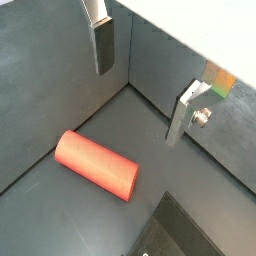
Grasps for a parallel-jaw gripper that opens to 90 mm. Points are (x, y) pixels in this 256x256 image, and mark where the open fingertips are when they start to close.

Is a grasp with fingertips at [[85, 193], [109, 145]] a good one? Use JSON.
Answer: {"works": true}

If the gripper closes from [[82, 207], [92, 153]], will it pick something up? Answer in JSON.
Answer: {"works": false, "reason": "finger_hits_object"}

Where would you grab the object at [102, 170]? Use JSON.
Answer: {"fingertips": [[88, 191], [104, 145]]}

